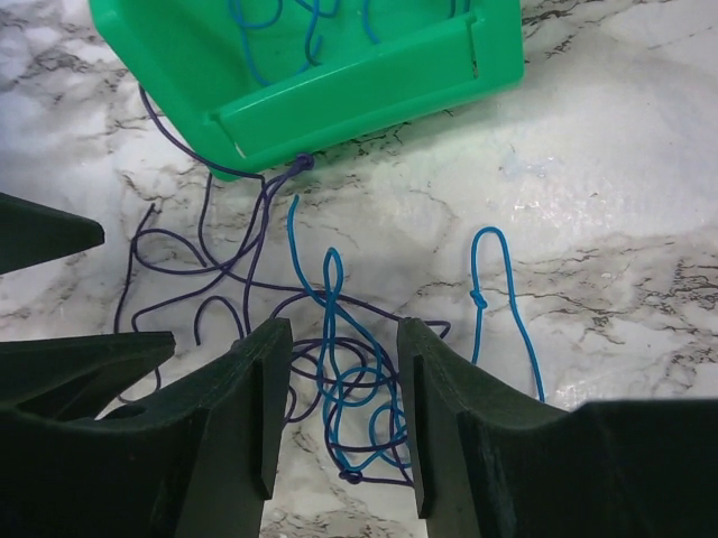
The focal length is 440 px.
what's the gap in depth from point (273, 396) to point (469, 333)
(in cm) Just the number.
6.1
what's the gap in depth from point (644, 425) to point (576, 353)
(in cm) Just the number.
14.1
what's the gap in depth from point (582, 220) to point (198, 284)
(in cm) Just the number.
4.2
